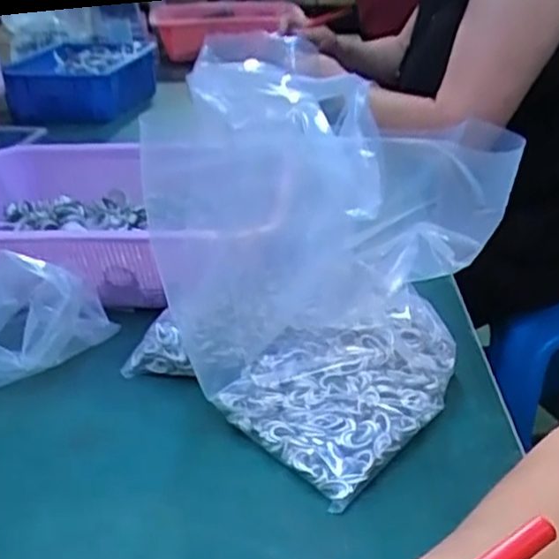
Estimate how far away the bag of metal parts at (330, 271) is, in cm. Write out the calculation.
Edges: (502, 129), (329, 510)
Physical span ≈ 26.3 cm
Span in the image = √((502 − 329)² + (510 − 129)²) = 418 px
Focal length ≈ 690 px
Depth = focal length × physical span ÷ span in the image = 690 × 26.3 ÷ 418 = 43.4 cm
